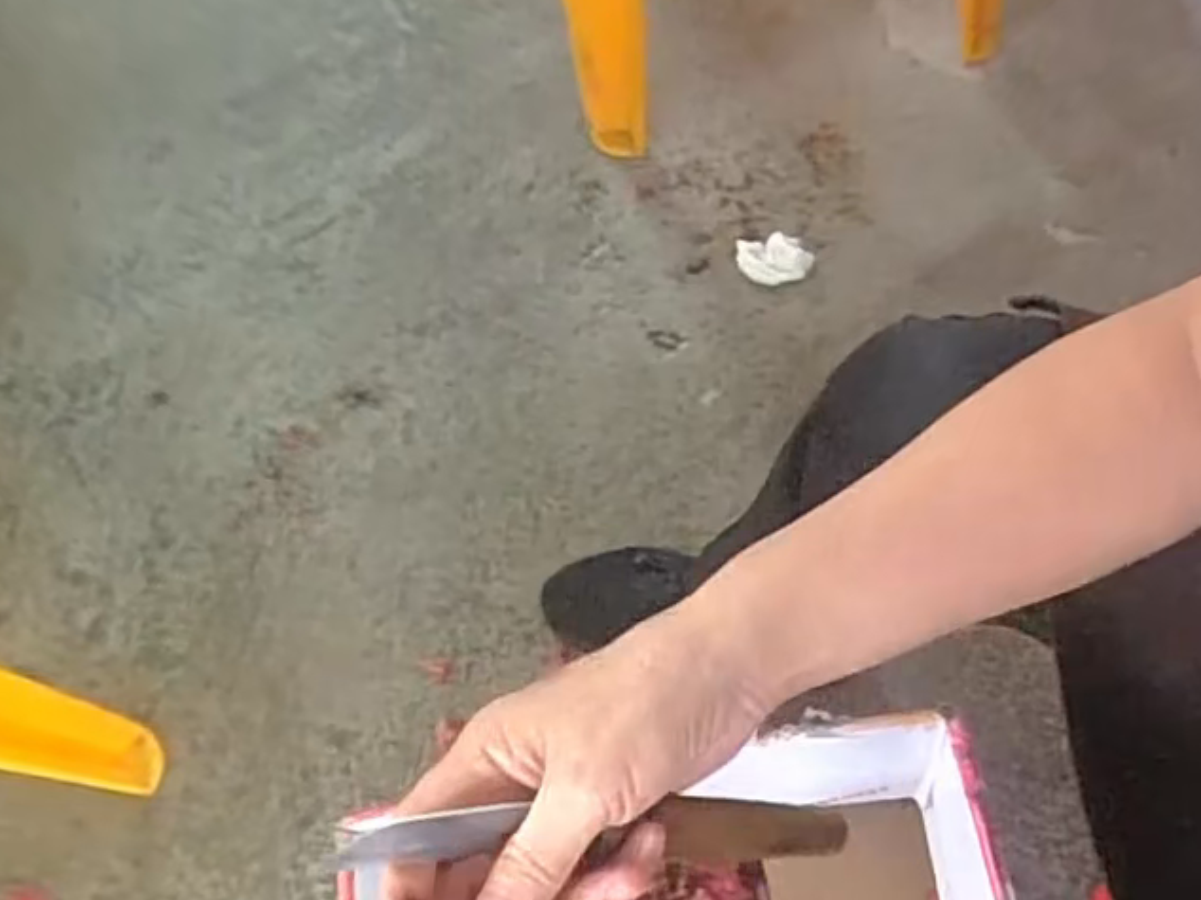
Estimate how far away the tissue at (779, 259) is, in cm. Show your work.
Edges: (734, 259), (815, 259)
True size ≈ 7.4 cm
Apparent size = 815 - 734 = 81 px
Focal length ≈ 1100 px
Distance from the camera = focal length · true size / apparent size = 1100 · 7.4 / 81 = 100.5 cm
